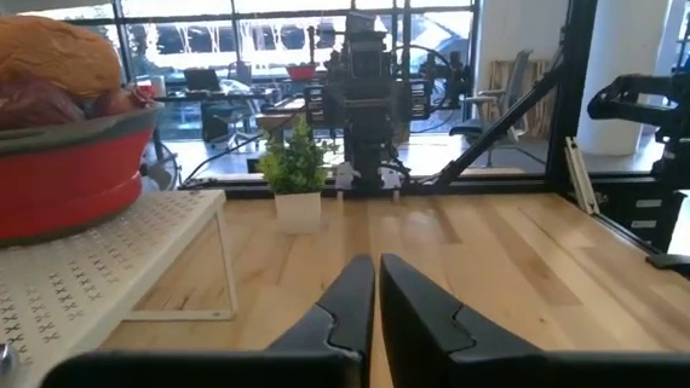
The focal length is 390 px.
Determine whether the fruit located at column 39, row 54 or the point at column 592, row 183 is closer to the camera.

fruit located at column 39, row 54

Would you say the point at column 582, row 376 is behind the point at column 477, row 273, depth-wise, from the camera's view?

No.

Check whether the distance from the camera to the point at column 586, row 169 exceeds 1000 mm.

No.

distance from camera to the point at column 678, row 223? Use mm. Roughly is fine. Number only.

757

